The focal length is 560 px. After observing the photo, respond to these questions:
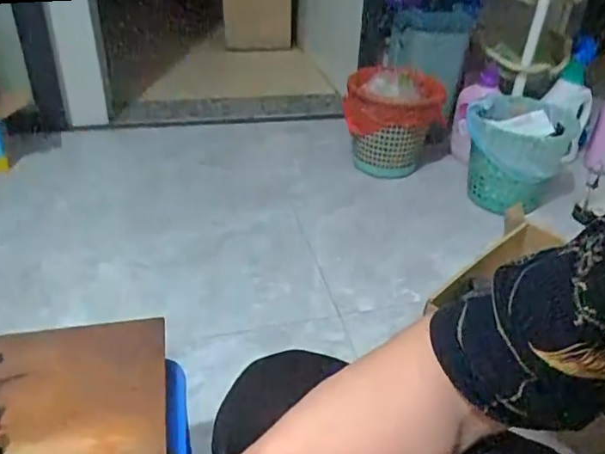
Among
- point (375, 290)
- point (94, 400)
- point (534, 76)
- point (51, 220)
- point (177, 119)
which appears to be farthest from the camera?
point (177, 119)

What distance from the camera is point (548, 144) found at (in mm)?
1206

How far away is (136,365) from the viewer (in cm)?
55.5

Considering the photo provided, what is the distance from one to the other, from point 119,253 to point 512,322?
3.437 ft

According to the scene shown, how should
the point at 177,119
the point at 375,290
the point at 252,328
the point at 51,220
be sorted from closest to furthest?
the point at 252,328
the point at 375,290
the point at 51,220
the point at 177,119

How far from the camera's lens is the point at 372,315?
1.039 meters

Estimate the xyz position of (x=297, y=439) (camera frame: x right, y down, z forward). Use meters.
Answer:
(-0.002, 0.116, 0.304)

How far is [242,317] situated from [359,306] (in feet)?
0.714

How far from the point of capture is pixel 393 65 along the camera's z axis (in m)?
1.343

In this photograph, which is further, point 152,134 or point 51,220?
point 152,134

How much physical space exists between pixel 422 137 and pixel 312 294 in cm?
60.0

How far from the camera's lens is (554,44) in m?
1.386

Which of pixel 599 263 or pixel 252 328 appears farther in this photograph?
pixel 252 328

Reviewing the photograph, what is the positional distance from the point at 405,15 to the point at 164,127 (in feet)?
2.705

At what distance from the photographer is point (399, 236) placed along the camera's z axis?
1.561m

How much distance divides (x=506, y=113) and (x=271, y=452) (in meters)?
1.136

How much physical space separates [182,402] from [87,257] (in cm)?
75.9

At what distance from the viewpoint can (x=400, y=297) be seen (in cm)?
108.2

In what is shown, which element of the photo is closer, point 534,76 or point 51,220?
point 51,220

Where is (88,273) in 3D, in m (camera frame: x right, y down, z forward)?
(-0.448, 0.097, 1.206)

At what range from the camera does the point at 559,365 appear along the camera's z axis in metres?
0.274

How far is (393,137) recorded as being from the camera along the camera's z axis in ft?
4.480

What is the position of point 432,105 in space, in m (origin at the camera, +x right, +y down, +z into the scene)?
(0.346, -0.323, 1.460)
